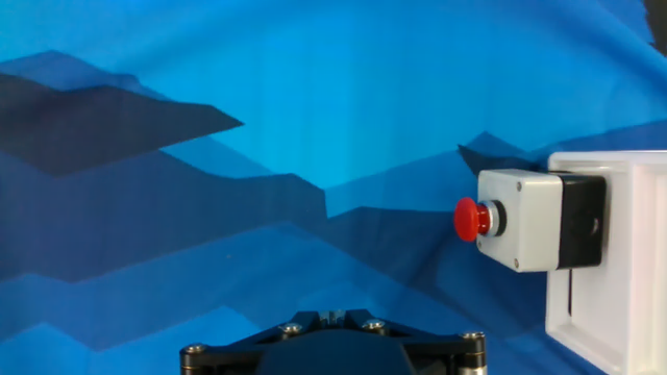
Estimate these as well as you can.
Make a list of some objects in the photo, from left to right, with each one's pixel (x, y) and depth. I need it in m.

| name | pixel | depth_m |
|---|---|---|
| red emergency stop button | [471, 219] | 0.365 |
| white plastic tray | [614, 314] | 0.358 |

